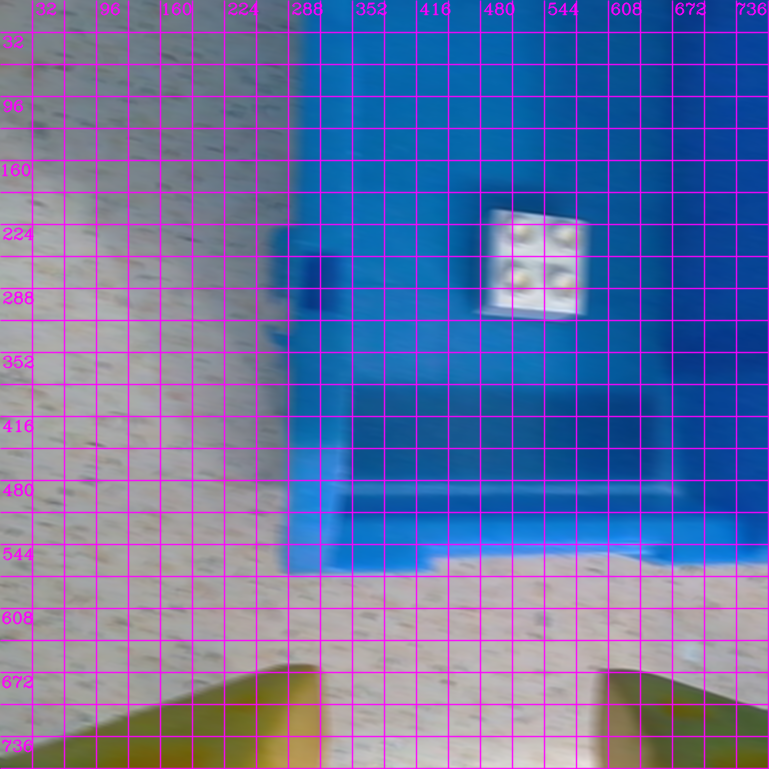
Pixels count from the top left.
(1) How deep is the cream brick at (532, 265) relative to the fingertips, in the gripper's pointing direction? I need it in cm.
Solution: 17.1
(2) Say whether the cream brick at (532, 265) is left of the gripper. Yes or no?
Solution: no
